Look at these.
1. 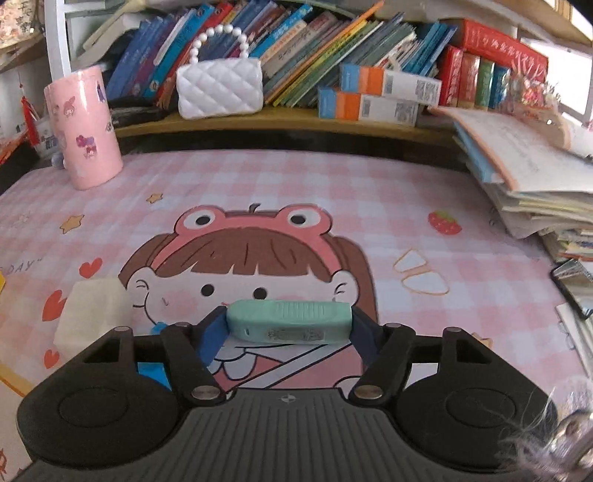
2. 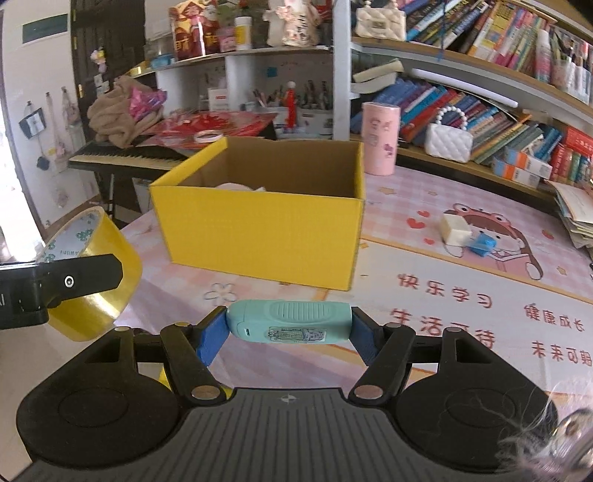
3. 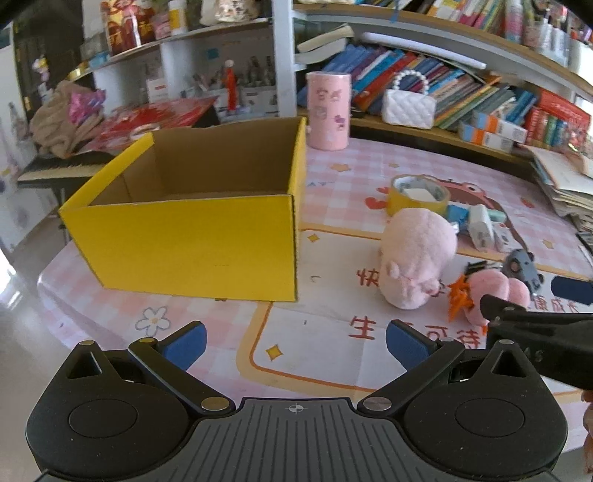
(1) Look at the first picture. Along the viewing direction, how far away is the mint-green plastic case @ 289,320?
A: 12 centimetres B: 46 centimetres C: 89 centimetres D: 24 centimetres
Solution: A: 12 centimetres
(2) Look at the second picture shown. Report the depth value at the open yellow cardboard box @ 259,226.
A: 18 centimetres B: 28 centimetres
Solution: B: 28 centimetres
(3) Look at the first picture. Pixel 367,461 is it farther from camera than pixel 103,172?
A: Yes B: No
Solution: B: No
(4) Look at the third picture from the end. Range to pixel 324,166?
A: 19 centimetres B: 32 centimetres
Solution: B: 32 centimetres
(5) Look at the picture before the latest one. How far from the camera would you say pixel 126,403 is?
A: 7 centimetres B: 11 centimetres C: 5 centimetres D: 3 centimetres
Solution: C: 5 centimetres
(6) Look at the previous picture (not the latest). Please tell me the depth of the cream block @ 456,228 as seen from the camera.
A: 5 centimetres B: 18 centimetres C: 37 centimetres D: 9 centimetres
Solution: C: 37 centimetres
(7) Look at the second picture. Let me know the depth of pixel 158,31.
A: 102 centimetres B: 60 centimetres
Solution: A: 102 centimetres
